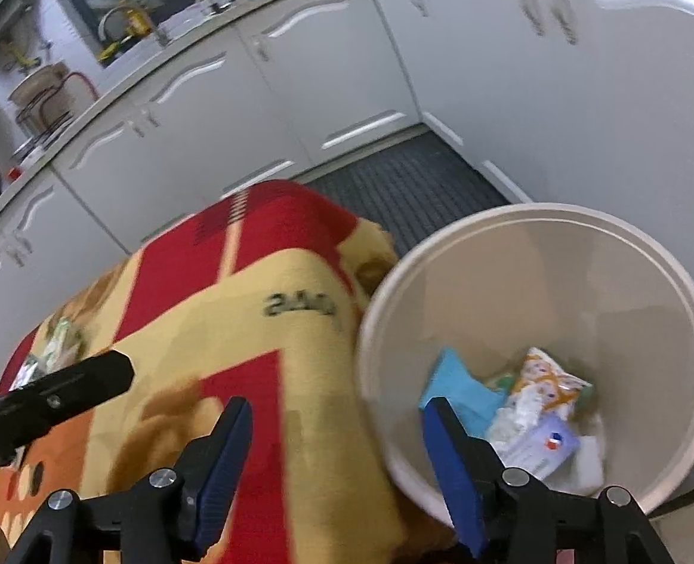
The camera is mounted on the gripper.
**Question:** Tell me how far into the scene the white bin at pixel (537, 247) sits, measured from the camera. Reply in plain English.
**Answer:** Estimated at 0.308 m.

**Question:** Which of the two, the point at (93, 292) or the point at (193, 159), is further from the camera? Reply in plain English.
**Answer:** My answer is the point at (193, 159).

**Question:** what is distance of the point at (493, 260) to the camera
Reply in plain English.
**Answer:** The camera is 0.324 m from the point at (493, 260).

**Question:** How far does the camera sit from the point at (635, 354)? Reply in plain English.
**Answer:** Somewhere near 0.266 m.

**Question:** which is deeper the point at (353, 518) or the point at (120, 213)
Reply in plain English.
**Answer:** That's the point at (120, 213).

